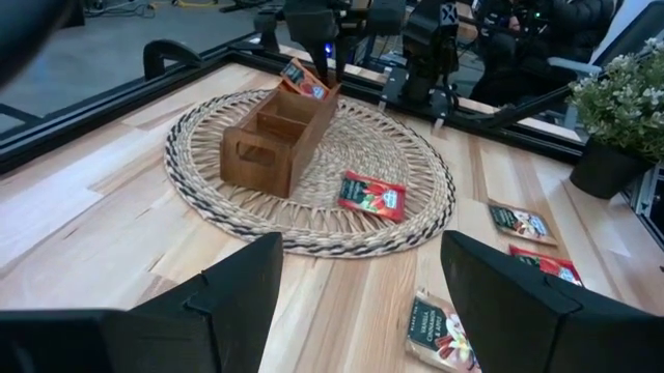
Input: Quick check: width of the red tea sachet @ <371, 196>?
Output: 75 mm.
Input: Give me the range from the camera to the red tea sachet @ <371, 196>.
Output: 392 mm.
